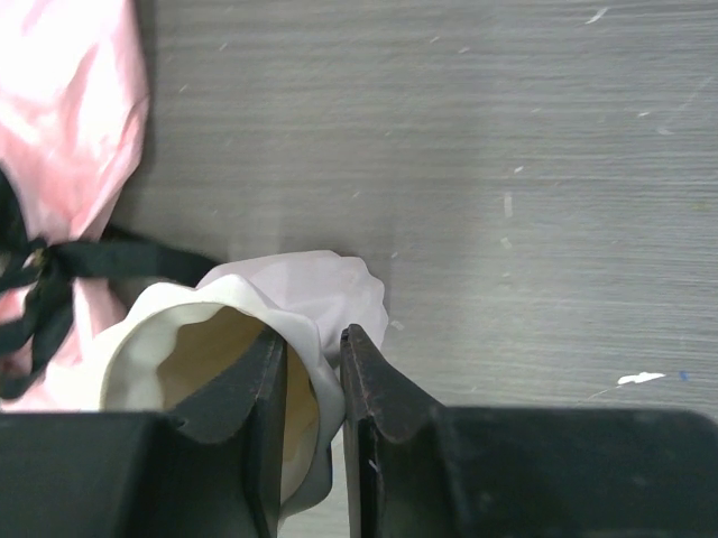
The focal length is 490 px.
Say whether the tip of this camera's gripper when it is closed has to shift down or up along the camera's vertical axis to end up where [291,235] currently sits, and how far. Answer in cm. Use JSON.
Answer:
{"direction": "up", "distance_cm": 4.4}

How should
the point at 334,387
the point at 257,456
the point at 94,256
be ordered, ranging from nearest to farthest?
the point at 257,456 → the point at 334,387 → the point at 94,256

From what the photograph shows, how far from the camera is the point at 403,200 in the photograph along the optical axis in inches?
13.77

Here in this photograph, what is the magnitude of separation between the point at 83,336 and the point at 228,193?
0.141 metres

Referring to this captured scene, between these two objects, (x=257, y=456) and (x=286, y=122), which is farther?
(x=286, y=122)

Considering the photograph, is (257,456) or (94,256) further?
(94,256)

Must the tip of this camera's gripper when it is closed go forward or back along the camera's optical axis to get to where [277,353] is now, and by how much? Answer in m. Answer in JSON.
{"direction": "back", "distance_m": 0.030}

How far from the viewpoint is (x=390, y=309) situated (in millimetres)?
354

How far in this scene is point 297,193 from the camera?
354 millimetres

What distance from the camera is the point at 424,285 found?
35.2 centimetres

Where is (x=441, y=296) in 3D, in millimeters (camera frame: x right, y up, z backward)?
(58, -20, -351)

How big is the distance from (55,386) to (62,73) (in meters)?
0.204

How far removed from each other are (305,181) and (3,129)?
0.200 meters

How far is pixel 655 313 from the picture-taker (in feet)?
1.127

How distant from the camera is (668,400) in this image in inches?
13.59

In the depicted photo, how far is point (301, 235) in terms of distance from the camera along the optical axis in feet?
1.166

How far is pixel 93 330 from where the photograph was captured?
29.9cm

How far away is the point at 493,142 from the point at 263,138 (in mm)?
163

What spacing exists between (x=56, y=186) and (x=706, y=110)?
437 mm

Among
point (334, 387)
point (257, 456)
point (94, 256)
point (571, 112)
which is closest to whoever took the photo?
point (257, 456)

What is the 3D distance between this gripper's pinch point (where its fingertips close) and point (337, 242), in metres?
0.209

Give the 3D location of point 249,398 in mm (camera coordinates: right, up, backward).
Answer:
(-20, -23, -86)

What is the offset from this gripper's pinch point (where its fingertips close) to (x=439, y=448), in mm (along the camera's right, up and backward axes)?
(21, 4, 105)

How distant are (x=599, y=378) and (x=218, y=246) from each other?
289mm

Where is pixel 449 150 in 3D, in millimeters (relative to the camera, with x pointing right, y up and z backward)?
(63, 83, -346)

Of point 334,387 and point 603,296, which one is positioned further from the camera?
point 603,296

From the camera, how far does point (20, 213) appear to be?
0.864ft
